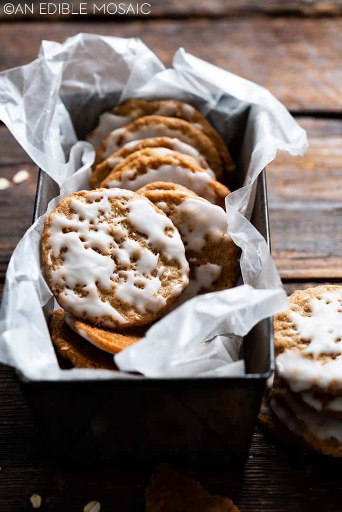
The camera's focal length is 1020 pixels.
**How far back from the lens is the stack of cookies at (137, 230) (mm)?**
538

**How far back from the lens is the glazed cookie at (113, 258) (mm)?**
532

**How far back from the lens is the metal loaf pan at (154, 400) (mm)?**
477

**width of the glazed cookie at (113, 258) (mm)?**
78

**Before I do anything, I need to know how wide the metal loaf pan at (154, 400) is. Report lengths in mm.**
117

